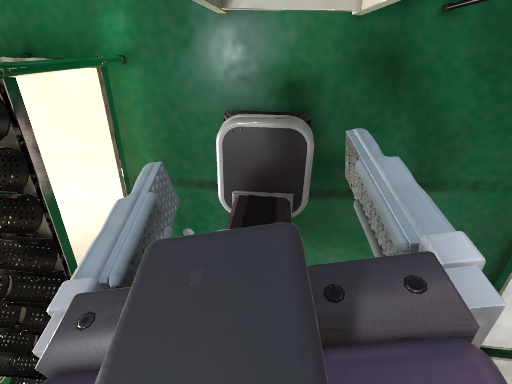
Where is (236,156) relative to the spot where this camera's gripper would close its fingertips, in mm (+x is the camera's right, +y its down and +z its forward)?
(-81, -134, 1050)

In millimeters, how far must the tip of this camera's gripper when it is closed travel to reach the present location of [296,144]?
1035

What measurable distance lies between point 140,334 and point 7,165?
1.060 m

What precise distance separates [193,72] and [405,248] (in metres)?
1.378

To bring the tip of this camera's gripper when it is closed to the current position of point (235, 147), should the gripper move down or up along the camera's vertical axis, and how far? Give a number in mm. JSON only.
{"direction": "up", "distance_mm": 169}

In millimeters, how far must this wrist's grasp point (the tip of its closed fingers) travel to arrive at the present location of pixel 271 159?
1053

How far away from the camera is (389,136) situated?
1.365m

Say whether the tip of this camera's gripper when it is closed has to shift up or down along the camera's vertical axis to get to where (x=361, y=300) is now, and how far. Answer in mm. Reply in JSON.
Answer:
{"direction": "down", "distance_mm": 37}

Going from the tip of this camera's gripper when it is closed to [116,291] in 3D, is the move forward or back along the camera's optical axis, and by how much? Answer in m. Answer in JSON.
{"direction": "back", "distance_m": 0.080}

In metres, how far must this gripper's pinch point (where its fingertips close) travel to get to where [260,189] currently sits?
1.110

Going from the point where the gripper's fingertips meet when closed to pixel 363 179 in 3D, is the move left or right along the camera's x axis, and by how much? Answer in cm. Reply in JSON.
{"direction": "right", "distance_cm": 4.3}

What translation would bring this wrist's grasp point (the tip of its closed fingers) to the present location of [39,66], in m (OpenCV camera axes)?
(-0.622, -0.347, 0.679)

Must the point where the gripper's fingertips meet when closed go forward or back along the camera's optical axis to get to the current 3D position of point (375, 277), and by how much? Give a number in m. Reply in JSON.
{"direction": "back", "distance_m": 0.090}

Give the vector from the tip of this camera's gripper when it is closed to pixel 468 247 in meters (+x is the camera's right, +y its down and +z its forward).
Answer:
(0.057, 0.028, -0.079)

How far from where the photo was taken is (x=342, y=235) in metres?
1.631

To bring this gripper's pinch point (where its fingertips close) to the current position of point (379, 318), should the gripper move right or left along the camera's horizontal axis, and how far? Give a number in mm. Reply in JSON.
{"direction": "right", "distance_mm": 26}

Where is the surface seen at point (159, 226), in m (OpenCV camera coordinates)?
(-0.046, 0.016, 0.139)

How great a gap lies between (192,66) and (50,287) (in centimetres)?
103.6

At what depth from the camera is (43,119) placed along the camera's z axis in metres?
1.252

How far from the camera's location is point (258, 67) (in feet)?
4.187
